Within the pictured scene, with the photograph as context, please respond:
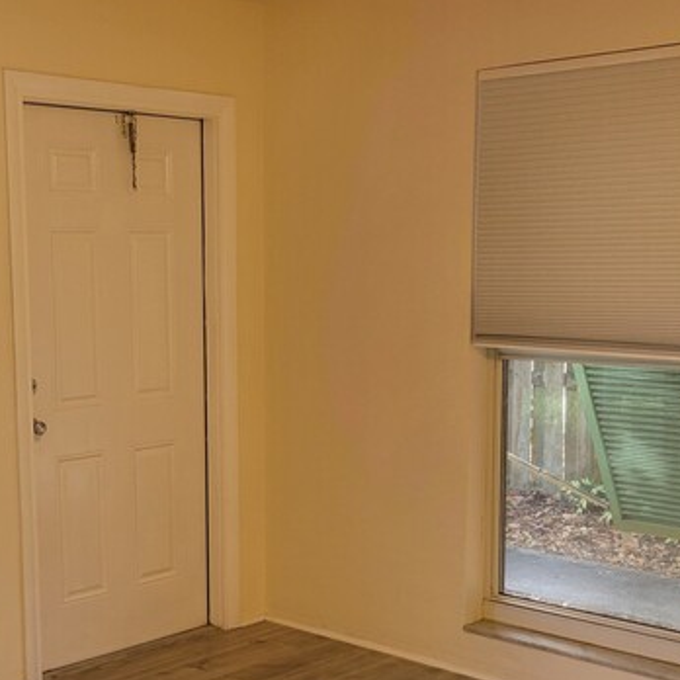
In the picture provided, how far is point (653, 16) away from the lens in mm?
3767

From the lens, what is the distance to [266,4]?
4745 millimetres

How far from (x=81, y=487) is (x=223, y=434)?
2.17 ft

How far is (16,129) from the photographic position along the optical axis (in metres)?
3.94

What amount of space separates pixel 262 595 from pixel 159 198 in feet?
5.50

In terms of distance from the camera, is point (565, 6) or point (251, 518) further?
point (251, 518)

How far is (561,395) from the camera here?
415cm

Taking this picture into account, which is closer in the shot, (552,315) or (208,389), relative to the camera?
(552,315)

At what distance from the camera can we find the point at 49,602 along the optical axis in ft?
13.8

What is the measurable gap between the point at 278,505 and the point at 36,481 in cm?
111

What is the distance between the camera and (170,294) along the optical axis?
4596 mm

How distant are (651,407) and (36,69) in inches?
90.6

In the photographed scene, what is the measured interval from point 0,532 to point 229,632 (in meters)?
1.17

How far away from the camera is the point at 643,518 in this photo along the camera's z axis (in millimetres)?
4004

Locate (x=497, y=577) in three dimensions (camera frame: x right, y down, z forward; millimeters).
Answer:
(569, 860, 4348)

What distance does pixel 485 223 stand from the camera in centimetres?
416

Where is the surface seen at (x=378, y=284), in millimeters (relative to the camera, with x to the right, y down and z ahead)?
(138, -202, 4471)

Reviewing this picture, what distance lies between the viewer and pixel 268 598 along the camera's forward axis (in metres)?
4.92

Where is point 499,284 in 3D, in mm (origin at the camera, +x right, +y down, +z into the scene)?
(533, -184, 4127)

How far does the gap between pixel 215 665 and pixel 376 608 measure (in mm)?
656

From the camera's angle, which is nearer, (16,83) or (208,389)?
(16,83)
